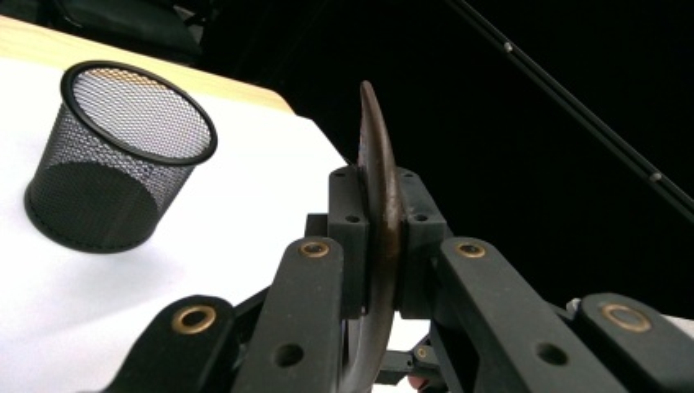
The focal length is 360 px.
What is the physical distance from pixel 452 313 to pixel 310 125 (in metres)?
0.600

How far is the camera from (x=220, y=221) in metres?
0.340

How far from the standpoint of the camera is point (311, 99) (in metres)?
1.471

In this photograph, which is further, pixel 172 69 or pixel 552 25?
pixel 552 25

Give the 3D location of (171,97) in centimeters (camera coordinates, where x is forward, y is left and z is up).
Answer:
(25.6, 12.7, 7.2)

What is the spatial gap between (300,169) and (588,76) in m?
0.954

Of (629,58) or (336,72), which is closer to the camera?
(629,58)

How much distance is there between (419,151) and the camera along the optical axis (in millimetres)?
1272

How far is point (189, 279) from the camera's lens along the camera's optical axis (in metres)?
0.277

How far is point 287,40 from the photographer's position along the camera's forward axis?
4.569 feet

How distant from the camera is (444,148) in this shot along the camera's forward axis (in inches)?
48.30

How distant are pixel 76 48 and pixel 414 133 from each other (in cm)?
103.7

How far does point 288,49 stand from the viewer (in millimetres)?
1392

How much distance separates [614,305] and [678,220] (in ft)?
3.993

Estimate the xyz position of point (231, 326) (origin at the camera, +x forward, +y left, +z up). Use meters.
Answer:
(0.058, 0.019, -0.021)

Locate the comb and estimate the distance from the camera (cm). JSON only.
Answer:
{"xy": [377, 203], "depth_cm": 8.9}

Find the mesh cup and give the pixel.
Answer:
[118,156]

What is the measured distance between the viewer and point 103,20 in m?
0.838

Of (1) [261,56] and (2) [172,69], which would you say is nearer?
(2) [172,69]
